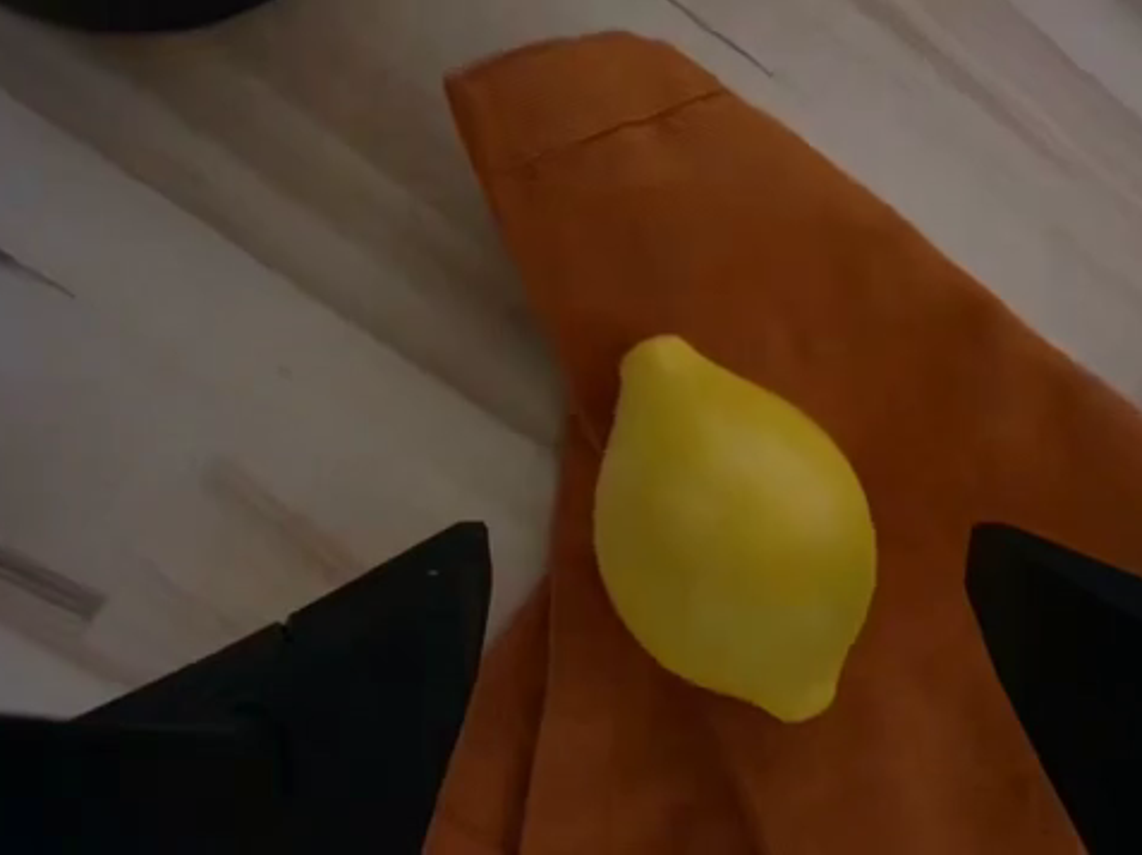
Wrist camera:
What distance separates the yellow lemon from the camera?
0.111m
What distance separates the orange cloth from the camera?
0.137m
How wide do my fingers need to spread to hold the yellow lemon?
0.046m
